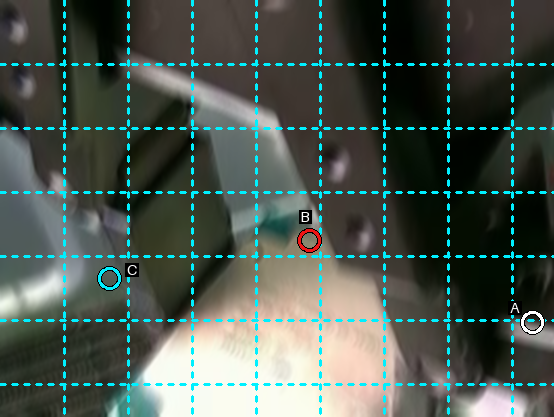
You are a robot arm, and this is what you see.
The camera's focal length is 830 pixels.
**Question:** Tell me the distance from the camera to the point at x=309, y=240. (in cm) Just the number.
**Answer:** 15.6

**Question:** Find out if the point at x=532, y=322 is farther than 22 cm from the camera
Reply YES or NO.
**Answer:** NO

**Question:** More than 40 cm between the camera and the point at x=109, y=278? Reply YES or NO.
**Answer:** NO

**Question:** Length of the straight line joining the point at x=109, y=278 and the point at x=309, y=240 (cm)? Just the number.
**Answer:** 11.8

